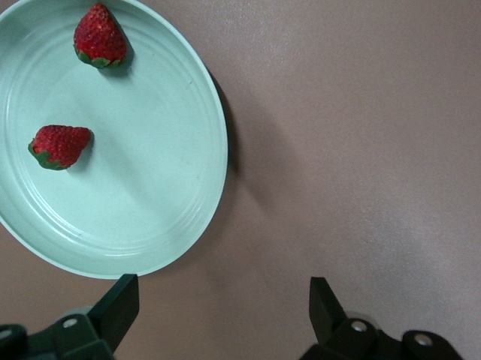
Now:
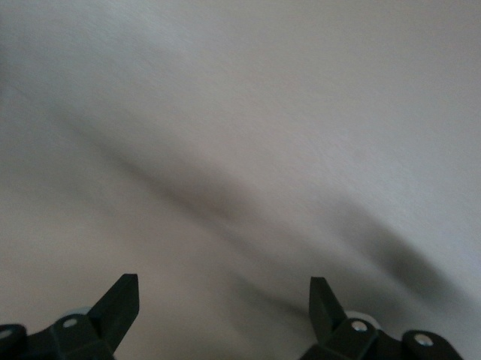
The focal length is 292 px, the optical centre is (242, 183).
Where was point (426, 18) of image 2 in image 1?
out of view
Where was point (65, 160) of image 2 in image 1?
[275, 343]
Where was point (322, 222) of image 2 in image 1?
out of view
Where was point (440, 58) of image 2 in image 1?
out of view
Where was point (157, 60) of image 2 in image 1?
[404, 307]
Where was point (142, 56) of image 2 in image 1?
[392, 299]
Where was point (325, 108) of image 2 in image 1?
out of view
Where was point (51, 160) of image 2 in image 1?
[263, 338]
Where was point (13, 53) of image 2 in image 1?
[278, 253]
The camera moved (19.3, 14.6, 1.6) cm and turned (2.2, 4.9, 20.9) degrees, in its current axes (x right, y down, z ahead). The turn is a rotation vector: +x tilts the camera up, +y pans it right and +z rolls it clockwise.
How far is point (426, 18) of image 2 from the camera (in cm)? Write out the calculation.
Match in image 1: out of view, so can't triangulate
Depth by eye ≈ 20.6 cm
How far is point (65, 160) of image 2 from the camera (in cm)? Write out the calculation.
Match in image 1: (275, 343)
Lens distortion: small
With the camera's turn undone = (275, 343) rotated by (-2.2, -4.9, -20.9) degrees = (308, 337)
Parallax in x = 308 − 65 = 243 px
Pixels from centre = 308 − 242 = 66 px
Depth = (focal length × move right − pixels from centre × move ahead) / parallax = (292 × 19.3 − 66 × 1.6) / 243 = (5635.6 − 105.6) / 243 = 5530 / 243 = 22.8 cm
